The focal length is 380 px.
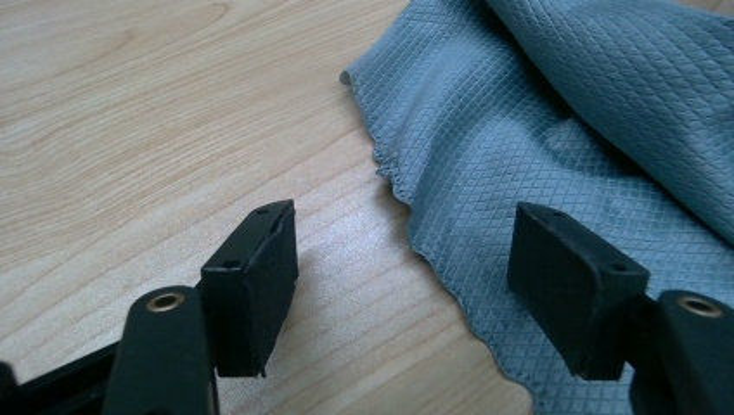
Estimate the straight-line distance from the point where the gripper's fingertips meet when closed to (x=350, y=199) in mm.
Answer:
19

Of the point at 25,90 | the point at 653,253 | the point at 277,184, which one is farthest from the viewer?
the point at 25,90

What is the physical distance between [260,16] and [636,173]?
16.3cm

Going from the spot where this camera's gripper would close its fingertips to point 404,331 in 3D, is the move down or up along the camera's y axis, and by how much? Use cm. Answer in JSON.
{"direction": "down", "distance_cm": 2.5}

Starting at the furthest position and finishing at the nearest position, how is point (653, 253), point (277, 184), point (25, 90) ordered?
point (25, 90) → point (277, 184) → point (653, 253)

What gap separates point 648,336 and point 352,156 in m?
0.093

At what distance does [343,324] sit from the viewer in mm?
100

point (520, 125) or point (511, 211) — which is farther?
point (520, 125)

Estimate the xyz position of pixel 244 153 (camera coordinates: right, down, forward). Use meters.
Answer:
(-0.042, -0.019, 0.129)

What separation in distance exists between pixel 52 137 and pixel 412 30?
0.446ft

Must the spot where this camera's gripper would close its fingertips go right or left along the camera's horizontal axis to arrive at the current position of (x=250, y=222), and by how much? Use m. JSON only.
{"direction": "left", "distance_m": 0.035}

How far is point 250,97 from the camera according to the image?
0.469ft

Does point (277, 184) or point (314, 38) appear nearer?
point (277, 184)

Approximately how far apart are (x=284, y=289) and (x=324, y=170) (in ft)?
0.169

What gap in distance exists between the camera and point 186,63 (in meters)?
0.152

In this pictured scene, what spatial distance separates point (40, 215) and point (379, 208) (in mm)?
106

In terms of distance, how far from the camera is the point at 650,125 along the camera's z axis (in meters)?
0.111

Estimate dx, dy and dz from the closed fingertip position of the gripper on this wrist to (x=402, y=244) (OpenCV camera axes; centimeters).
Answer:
(0.1, 0.3, -0.1)

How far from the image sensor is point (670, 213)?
0.377ft

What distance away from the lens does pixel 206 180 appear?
12.3 centimetres

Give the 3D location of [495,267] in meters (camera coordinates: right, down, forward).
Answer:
(0.033, 0.015, 0.096)

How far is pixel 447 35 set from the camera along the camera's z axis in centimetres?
14.3

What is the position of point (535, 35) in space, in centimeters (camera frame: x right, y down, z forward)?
(5.7, -5.8, 12.6)

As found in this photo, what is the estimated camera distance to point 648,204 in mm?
116

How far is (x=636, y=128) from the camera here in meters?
0.114
